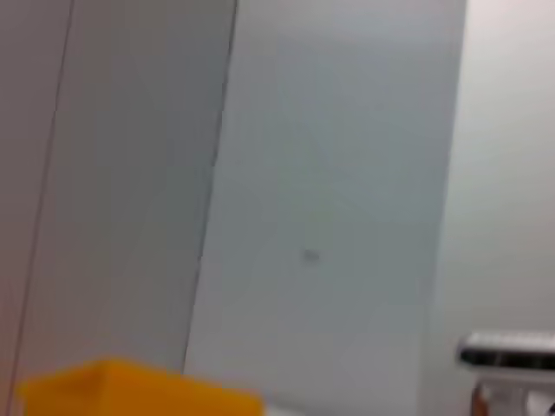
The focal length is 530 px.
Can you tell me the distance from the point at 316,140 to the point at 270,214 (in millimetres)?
153

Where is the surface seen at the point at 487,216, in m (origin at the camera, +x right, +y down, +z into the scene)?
(0.571, 0.015, 1.409)

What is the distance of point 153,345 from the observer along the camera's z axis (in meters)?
0.835

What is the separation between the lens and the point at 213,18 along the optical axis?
919mm

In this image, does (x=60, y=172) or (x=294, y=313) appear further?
(x=294, y=313)

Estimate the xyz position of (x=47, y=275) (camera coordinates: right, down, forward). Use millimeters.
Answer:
(-249, 72, 592)

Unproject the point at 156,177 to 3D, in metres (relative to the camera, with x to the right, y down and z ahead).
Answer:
(-0.172, -0.050, 0.789)

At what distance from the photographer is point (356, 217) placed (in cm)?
88.9

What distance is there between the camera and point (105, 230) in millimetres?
684

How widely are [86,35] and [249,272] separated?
1.550ft

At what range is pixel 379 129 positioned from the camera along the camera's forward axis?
2.943 feet

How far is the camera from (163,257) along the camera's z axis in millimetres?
834

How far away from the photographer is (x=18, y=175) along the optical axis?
53.8 cm

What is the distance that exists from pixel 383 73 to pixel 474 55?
0.628 meters

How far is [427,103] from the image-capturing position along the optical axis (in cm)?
88.3

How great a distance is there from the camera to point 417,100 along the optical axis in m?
0.888

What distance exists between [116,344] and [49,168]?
0.921ft

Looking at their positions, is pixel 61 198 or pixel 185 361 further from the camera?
pixel 185 361

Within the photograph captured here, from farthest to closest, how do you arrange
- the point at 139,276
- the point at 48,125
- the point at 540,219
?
the point at 540,219
the point at 139,276
the point at 48,125

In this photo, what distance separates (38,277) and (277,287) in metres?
0.427

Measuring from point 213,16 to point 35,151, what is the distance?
1.564ft

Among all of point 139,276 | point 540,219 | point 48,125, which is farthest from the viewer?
point 540,219

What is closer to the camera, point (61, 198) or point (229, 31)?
point (61, 198)
